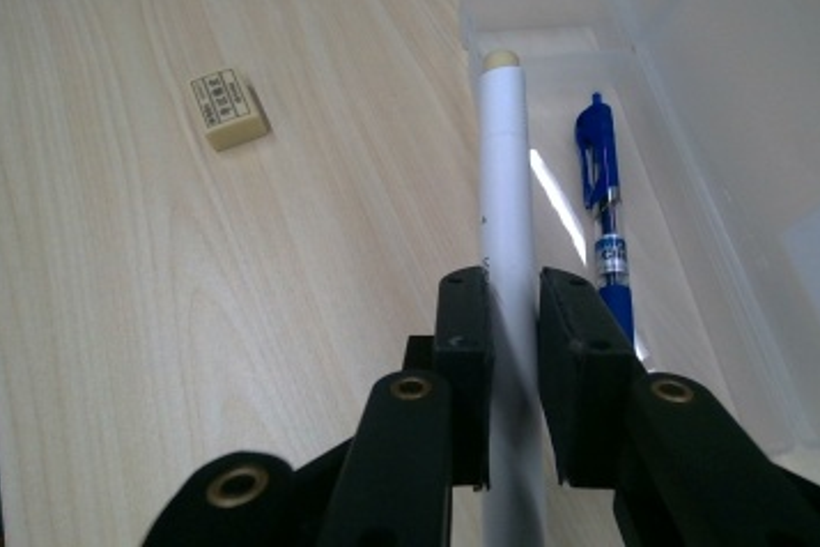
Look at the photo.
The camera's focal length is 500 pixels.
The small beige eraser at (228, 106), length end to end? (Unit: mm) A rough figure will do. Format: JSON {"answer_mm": 34}
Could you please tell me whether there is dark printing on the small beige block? Yes, there is dark printing on the small beige block.
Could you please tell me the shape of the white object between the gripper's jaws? A long, thin cylinder.
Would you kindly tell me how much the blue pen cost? Sorry, the photo can't show its price.
